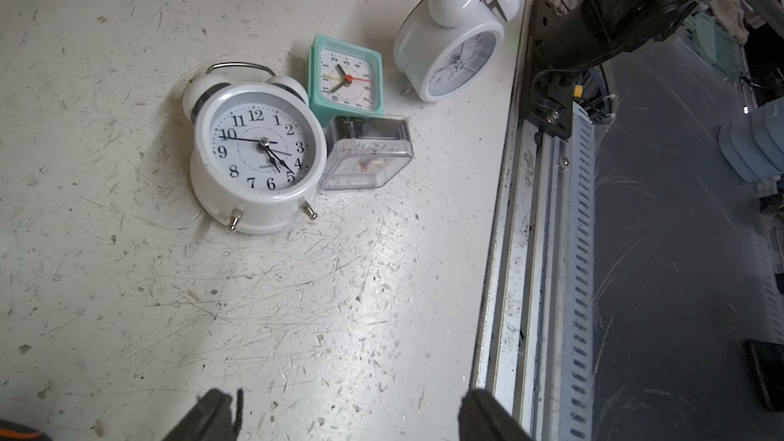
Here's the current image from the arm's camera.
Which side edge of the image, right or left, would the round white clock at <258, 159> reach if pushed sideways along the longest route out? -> right
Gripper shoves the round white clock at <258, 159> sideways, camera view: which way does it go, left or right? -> left
